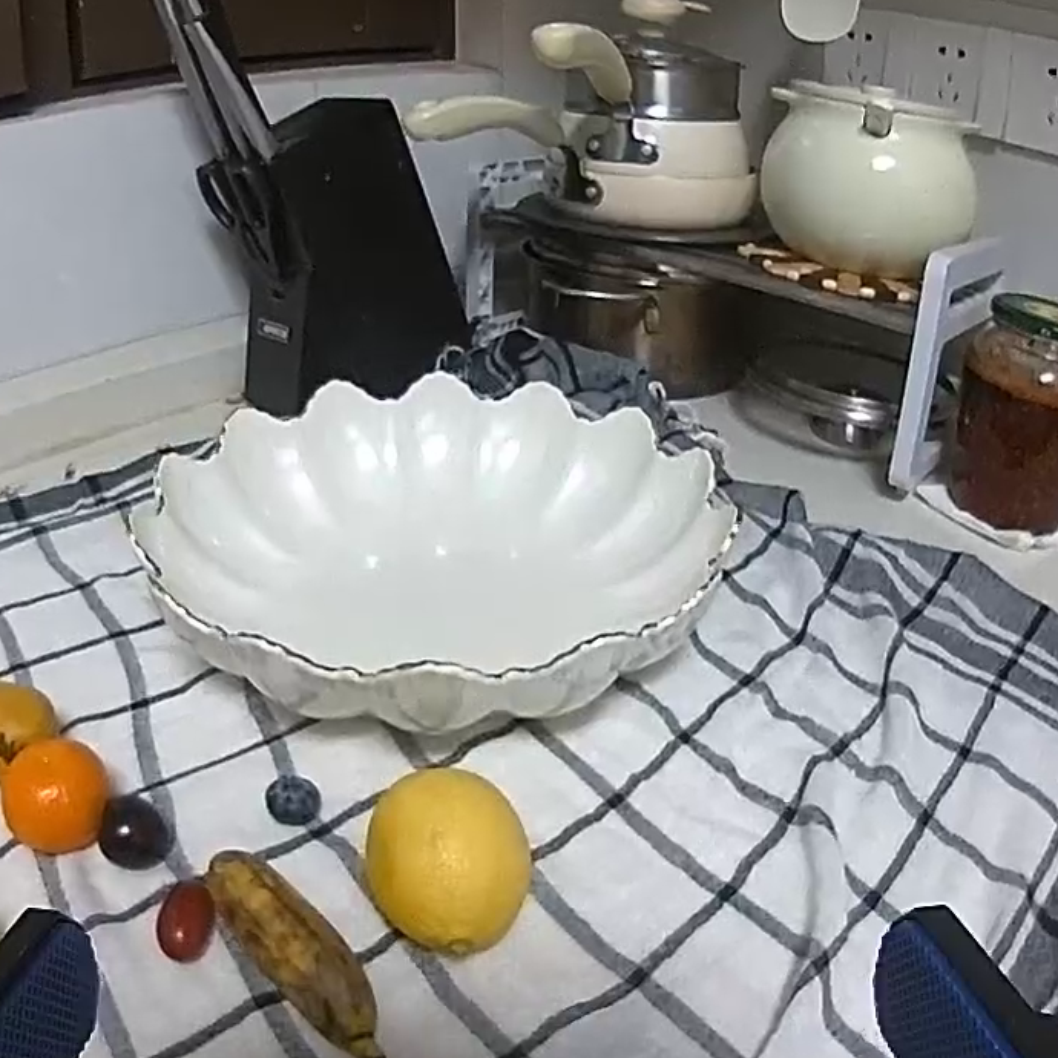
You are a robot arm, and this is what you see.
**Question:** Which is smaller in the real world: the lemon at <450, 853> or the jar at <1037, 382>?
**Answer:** the lemon

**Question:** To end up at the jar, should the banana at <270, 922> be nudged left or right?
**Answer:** right

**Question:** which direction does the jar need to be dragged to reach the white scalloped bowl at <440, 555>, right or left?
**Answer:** left

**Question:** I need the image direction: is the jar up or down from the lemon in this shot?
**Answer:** up

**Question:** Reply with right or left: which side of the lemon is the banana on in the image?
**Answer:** left

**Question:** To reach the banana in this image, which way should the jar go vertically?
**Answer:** down

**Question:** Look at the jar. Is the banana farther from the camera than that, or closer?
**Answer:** closer

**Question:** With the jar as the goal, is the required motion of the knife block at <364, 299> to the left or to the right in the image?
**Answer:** right

